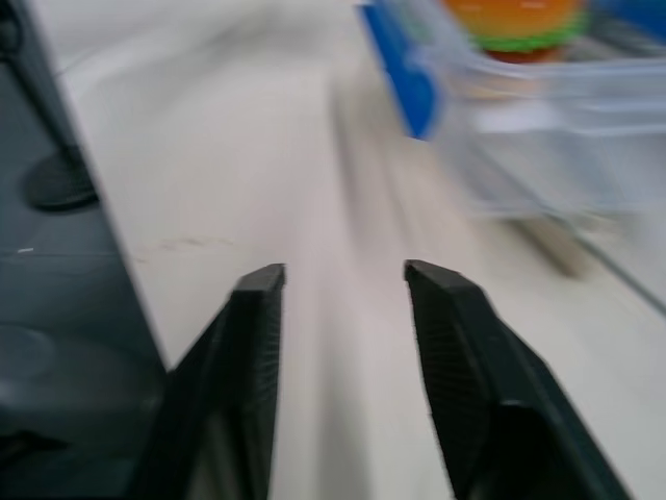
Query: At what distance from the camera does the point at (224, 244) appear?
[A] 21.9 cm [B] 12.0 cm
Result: A
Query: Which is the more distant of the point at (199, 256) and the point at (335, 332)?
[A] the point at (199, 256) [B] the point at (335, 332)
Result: A
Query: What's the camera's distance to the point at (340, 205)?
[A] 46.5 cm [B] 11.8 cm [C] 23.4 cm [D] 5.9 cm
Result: C
